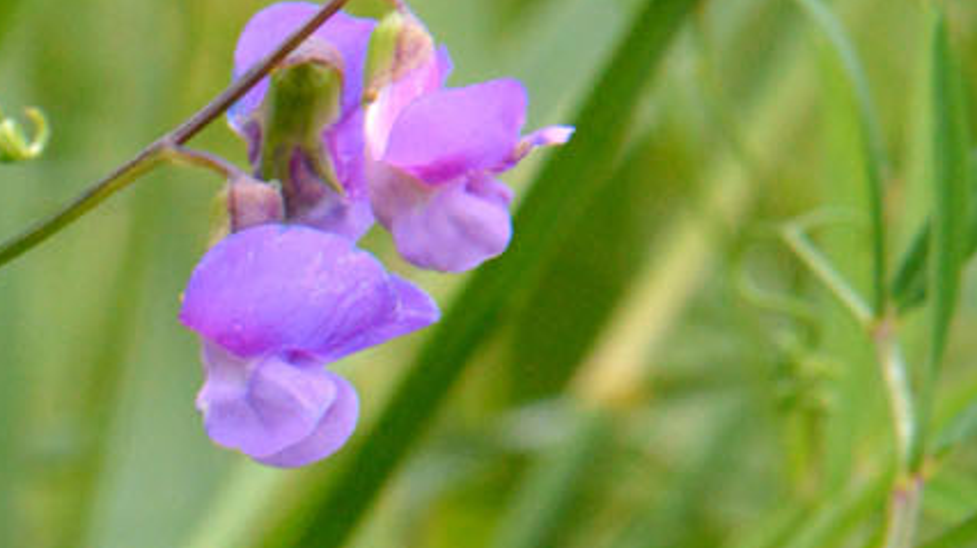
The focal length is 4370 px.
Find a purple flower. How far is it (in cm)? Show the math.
Position in the image: (290, 338)
Edges: (241, 450), (306, 10)
Apparent span = √((306 − 241)² + (450 − 10)²) = 445 px
True span ≈ 2.8 cm
Distance = focal length × true span ÷ apparent span = 4370 × 2.8 ÷ 445 = 27.5 cm
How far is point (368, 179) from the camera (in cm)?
28.7
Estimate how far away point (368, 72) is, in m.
0.29
